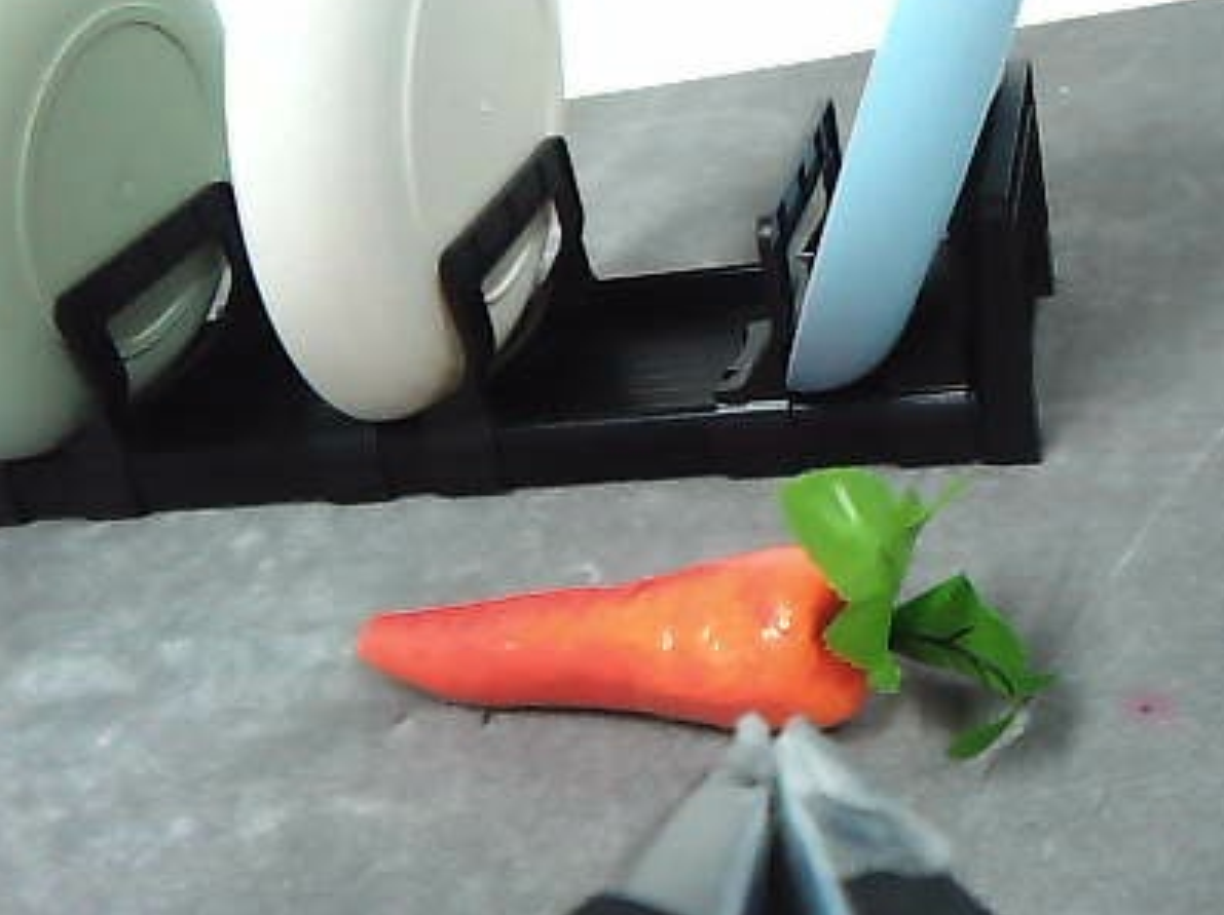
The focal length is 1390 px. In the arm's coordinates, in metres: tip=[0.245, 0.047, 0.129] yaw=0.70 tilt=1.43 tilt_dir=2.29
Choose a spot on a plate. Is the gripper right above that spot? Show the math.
Plate: at (932, 78)
Where the gripper would land: below the picture
Gap right in the picture ≈ 0.038 m
Gap up in the picture ≈ 0.210 m
Picture right, in the arm's axes = (cos(yaw), sin(yaw)) = (cos(0.70), sin(0.70)) = (0.765, 0.644)
Picture up, in the arm's axes = (-sin(yaw), cos(yaw)) = (-0.644, 0.765)
Move = gap right * picture right + gap up * picture up = 0.038 * (0.765, 0.644) + 0.210 * (-0.644, 0.765) = (-0.106, 0.185) m
Goal = tip + move = (0.245, 0.047) + (-0.106, 0.185) = (0.139, 0.232) m
Length of the move = sqrt((-0.106)^2 + 0.185^2) = 0.213 m
Lined up (within 0.02 m)? 0.213 >= 0.02, so no
